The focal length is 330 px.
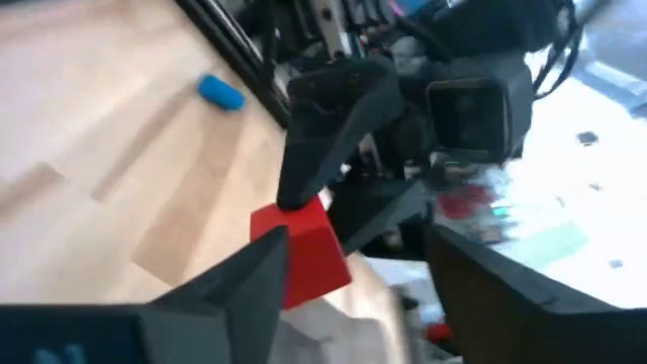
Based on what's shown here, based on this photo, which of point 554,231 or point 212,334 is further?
point 554,231

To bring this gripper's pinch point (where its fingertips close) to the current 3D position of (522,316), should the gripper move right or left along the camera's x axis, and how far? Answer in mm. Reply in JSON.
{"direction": "right", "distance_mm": 26}

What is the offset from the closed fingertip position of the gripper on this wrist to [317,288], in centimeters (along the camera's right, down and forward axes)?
(-1.4, 1.9, 0.8)

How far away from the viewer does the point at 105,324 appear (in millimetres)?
35

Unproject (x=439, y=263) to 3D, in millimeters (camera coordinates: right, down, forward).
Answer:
(32, 23, 95)

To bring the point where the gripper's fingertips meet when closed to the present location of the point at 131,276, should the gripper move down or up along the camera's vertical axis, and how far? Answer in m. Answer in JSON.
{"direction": "down", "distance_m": 0.051}

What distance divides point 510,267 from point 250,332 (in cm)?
5.9

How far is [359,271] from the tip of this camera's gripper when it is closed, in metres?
0.539

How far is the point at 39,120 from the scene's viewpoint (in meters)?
0.241

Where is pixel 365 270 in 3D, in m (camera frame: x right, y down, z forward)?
(0.075, 0.172, 0.652)

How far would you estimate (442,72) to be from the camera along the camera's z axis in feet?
0.611

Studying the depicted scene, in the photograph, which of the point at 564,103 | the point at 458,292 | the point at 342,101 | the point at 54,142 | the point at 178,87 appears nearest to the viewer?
the point at 458,292

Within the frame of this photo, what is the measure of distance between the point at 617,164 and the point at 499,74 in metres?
4.597

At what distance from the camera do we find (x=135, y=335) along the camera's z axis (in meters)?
0.035

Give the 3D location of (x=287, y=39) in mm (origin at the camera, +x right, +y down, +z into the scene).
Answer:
(-23, -79, 178)

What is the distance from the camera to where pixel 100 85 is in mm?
302

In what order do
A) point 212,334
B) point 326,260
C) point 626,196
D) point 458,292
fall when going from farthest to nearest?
1. point 626,196
2. point 326,260
3. point 458,292
4. point 212,334

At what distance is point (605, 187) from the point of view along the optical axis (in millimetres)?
3585

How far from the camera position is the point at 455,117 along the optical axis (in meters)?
0.182

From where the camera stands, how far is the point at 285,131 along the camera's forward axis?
62.8 centimetres

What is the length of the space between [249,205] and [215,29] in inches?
12.38

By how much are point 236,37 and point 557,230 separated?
431.3 centimetres

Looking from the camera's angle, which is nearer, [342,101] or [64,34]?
[342,101]

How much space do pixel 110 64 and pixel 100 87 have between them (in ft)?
0.131

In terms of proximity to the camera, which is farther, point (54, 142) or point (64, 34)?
point (64, 34)

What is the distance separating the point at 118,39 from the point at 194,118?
111 millimetres

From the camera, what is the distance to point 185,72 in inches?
17.15
